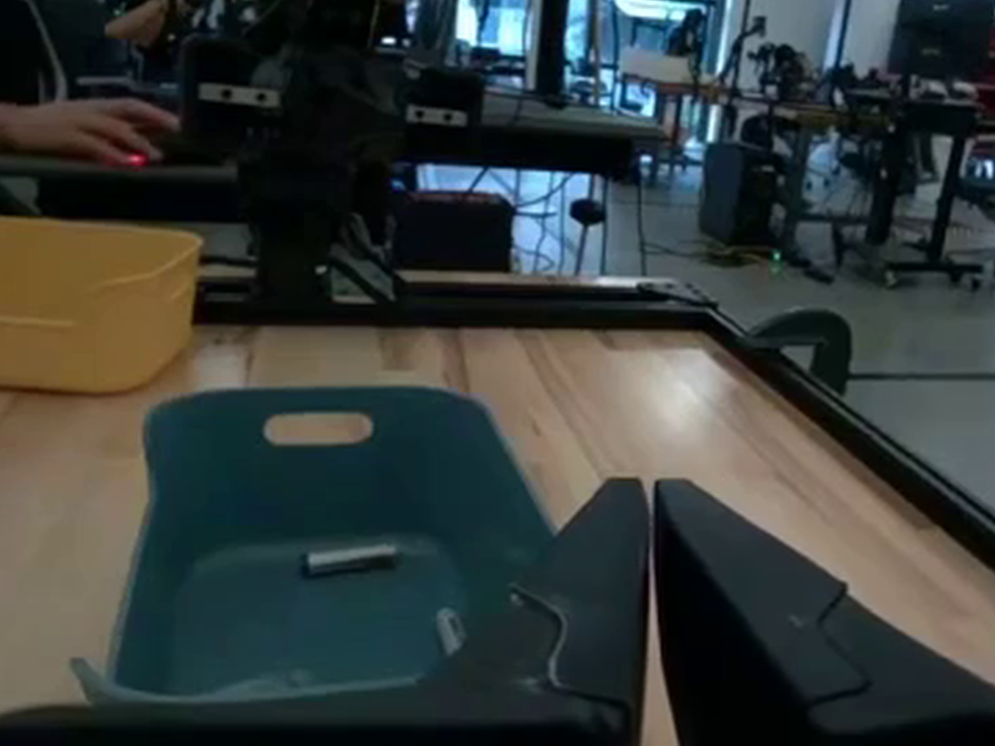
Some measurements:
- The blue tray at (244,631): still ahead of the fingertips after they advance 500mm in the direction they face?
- No
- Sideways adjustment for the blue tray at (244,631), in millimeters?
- About 138mm left, I think.
